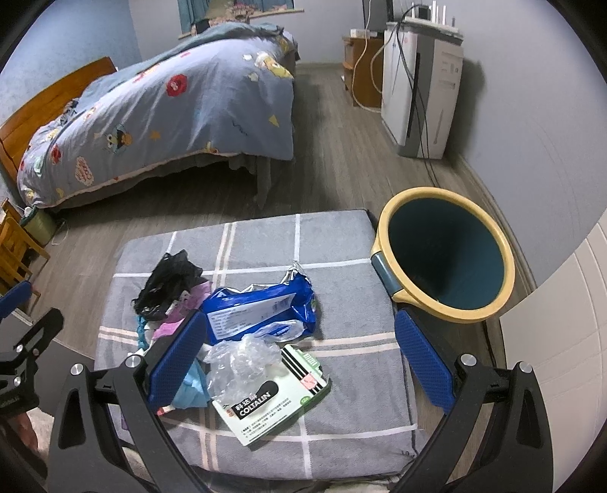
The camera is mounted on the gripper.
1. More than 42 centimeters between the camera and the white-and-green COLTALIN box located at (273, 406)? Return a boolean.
False
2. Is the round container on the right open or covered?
It is open at the top, with no lid over it.
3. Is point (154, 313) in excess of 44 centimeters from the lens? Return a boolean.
False
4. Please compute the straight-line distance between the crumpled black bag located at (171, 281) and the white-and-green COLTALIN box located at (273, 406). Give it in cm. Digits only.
19.2
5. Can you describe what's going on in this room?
This is a bedroom with a wooden-framed bed at the back and a pale cabinet-like unit against the right-hand wall. In the foreground, a small pile of wrappers, bags and packaging sits on a flat cloth-covered surface beside a round bin. Black gripper arms with blue pads reach in from the bottom of the view.
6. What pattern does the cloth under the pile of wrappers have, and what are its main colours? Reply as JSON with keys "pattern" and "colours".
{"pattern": "checked", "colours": ["grey", "white"]}
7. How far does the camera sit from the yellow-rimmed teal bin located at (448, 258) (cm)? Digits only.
45.6
